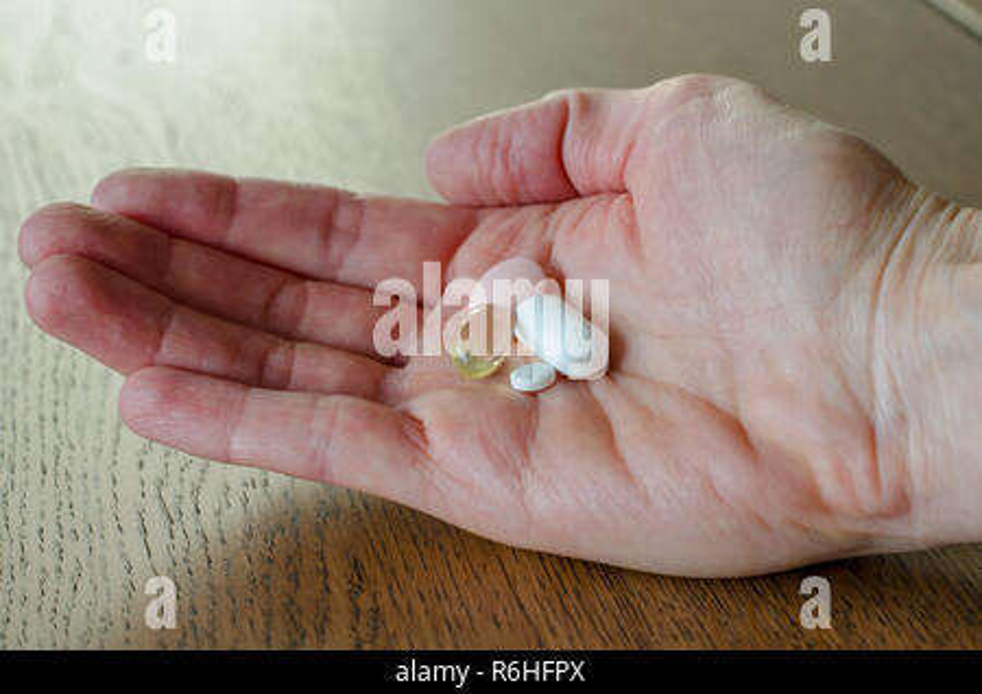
Could you tell me how long the white pill @ (561, 337) is in the real world? Tell me briefly.
Answer: Around 2.2cm long.
The white pill @ (561, 337) width? Tell me briefly.
Answer: About 1.2cm.
To grasp the yellow capsule @ (481, 341), what opening width is needed? Tell me briefly.
Answer: About 1.2cm across.
